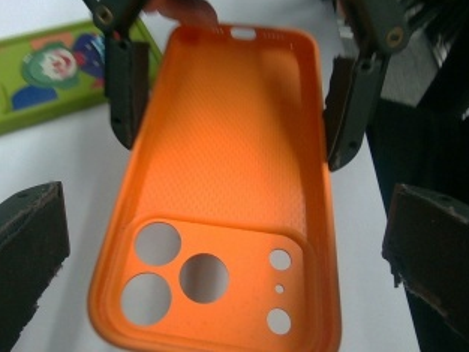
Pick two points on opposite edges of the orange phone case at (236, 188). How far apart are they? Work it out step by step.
Actual size ≈ 7.6 cm
Opposite edges: (122, 188), (330, 188)
Size in pixels = 330 - 122 = 208 px
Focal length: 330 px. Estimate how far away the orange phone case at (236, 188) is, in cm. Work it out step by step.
Distance from the camera = focal length × actual size / size in pixels = 330 × 7.6 / 208 = 12.1 cm
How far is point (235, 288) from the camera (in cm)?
10.8
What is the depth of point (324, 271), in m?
0.10
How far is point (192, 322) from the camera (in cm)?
10.2
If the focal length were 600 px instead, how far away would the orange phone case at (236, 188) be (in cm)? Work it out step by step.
Distance from the camera = focal length × actual size / size in pixels = 600 × 7.6 / 208 = 21.9 cm
